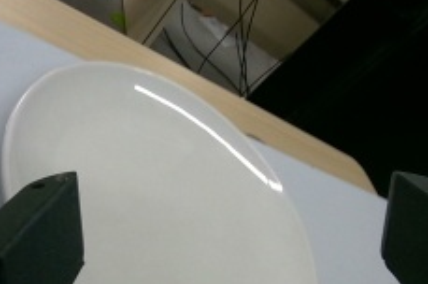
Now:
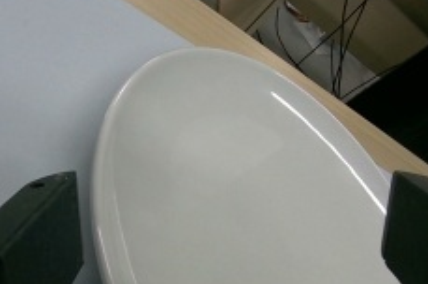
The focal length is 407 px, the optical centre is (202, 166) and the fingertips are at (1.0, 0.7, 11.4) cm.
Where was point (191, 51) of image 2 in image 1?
[80, 66]
